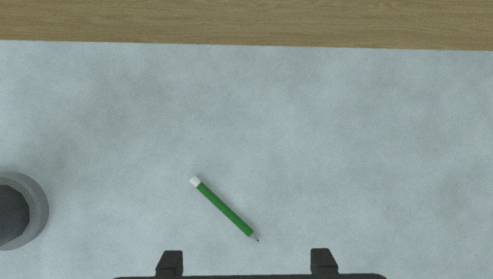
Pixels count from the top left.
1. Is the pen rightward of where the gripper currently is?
No.
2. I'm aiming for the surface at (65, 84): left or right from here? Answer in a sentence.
To reach the surface at (65, 84), the hand has to go left.
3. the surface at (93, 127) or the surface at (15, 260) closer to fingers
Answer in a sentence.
Given the surface at (93, 127) and the surface at (15, 260), the closer one to the gripper is the surface at (93, 127).
